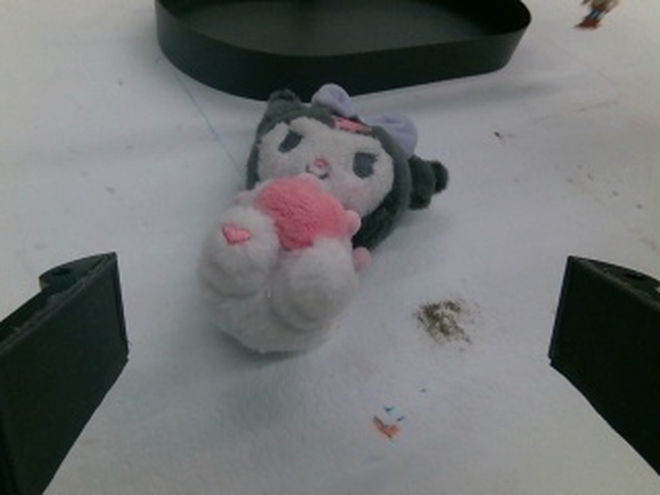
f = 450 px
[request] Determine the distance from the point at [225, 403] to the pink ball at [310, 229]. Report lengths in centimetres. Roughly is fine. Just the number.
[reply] 7
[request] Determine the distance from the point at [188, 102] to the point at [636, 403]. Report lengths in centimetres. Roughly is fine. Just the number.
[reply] 24
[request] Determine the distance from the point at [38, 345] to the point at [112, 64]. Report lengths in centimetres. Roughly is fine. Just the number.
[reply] 25
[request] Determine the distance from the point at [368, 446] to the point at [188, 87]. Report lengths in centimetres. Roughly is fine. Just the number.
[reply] 22
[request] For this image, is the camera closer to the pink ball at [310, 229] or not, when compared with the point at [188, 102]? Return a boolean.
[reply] True
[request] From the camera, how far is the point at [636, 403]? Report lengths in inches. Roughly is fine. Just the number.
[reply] 3
